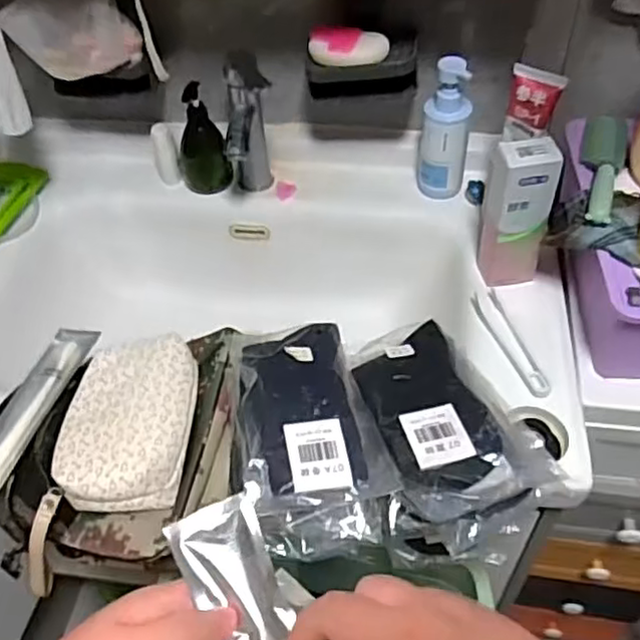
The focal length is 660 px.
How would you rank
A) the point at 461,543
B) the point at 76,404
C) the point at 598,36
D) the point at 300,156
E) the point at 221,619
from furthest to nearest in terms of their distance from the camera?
1. the point at 300,156
2. the point at 598,36
3. the point at 76,404
4. the point at 461,543
5. the point at 221,619

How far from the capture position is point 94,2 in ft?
2.508

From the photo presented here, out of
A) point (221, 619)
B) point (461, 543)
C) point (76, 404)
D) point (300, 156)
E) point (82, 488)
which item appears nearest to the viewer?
point (221, 619)

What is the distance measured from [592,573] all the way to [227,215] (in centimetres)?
72.5

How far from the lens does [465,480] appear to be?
49.1cm

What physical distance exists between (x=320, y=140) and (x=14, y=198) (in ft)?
1.403

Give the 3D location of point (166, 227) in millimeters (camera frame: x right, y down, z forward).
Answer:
(-214, -129, 922)

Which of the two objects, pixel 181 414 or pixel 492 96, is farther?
pixel 492 96

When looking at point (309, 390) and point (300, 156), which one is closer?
point (309, 390)

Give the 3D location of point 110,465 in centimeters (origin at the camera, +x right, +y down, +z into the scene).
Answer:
(-18.5, 12.9, 58.8)

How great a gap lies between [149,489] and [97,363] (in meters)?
0.178

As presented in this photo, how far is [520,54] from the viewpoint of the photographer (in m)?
0.820

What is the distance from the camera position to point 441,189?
871 mm

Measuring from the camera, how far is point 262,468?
0.512m

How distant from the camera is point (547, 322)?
0.739m

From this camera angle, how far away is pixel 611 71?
2.612 ft

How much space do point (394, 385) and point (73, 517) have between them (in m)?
0.324

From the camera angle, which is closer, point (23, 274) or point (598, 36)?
point (598, 36)

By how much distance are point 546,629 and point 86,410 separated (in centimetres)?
97.2

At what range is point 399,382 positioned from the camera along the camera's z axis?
566 mm

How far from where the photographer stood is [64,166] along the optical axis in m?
0.930

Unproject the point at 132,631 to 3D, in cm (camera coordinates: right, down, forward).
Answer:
(-8.2, 13.7, 29.2)

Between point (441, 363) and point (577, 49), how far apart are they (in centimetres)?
46.0
